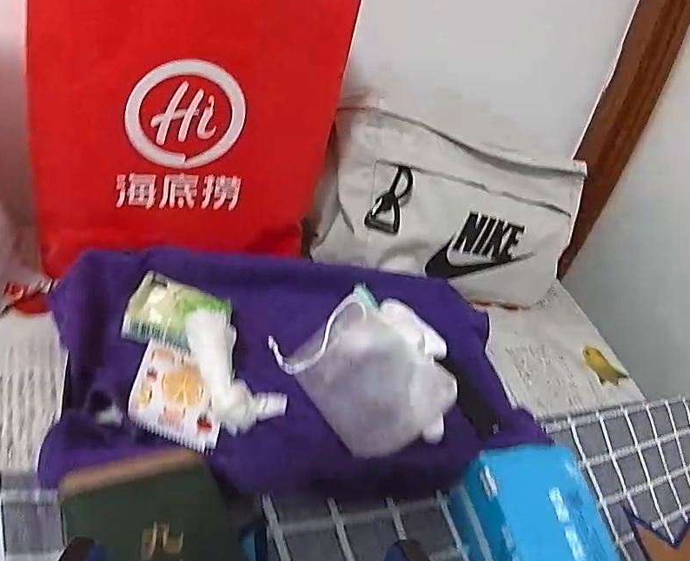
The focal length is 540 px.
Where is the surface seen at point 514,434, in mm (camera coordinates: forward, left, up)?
(383, -132, -110)

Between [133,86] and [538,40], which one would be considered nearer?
[133,86]

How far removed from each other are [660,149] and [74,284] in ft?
2.52

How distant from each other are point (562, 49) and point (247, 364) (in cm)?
58.9

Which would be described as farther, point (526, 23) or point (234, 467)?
point (526, 23)

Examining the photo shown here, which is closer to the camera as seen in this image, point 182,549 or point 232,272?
point 182,549

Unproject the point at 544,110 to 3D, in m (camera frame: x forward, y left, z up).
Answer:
(0.690, -0.282, 0.249)

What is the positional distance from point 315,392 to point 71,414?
0.18 m

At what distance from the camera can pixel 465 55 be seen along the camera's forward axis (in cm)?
58.9

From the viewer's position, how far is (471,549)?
328 mm

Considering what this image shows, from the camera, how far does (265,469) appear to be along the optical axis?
0.960 ft

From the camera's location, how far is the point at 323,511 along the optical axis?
0.32 m

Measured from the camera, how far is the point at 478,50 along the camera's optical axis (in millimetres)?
590

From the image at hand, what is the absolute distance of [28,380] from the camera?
0.32 meters

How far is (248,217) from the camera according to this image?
1.430 feet

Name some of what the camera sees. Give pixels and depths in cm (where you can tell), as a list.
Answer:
- mesh pouch (358,374)
- red paper bag (184,113): 36.1 cm
- grey Nike bag (454,217): 50.6 cm
- purple cloth (297,452): 31.7 cm
- blue soft pack (549,557): 28.0 cm

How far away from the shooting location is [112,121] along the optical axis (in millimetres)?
346

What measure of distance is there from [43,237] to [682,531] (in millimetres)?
652
